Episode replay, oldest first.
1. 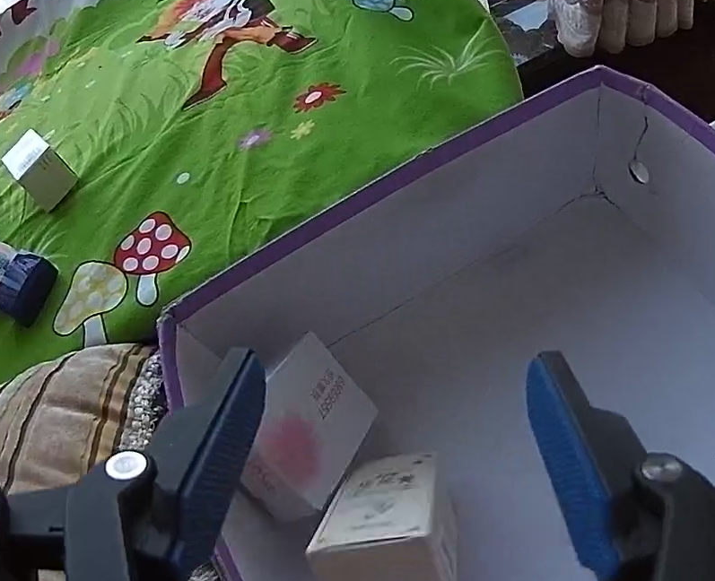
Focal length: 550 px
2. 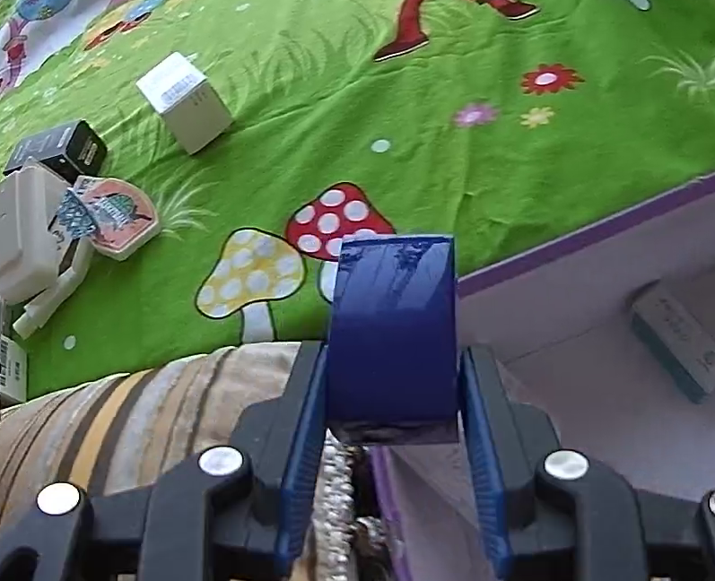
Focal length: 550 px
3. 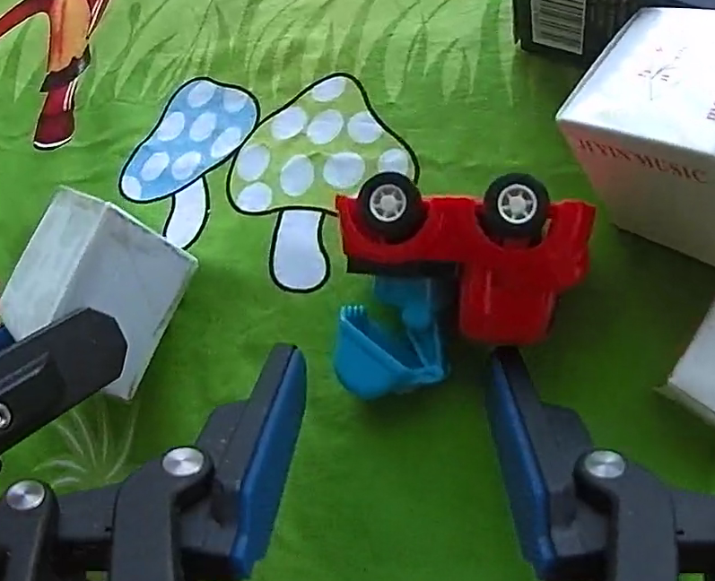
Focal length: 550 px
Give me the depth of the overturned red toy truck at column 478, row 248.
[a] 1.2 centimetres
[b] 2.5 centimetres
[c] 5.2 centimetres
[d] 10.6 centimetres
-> d
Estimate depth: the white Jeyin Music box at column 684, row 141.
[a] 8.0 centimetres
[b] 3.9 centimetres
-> a
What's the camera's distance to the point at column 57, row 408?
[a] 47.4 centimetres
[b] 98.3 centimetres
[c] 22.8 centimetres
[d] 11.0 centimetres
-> d
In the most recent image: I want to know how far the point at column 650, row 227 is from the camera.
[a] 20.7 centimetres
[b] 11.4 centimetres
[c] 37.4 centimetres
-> b
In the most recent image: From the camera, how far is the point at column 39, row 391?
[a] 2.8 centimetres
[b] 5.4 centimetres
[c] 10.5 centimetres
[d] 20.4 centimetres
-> c
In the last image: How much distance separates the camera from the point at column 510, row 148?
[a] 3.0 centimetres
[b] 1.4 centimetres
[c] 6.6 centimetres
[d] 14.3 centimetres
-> d
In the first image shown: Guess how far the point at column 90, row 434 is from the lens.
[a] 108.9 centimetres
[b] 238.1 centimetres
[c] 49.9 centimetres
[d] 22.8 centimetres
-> d
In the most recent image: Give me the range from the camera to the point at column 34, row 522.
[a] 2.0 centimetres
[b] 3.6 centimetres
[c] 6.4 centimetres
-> c
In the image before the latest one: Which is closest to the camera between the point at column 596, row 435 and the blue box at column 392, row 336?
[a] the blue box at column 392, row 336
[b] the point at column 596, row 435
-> a
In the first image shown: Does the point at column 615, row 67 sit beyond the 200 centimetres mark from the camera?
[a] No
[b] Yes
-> a
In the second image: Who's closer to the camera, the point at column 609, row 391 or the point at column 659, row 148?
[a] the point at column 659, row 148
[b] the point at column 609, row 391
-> a
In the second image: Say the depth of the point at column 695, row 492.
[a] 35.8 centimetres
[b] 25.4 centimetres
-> b
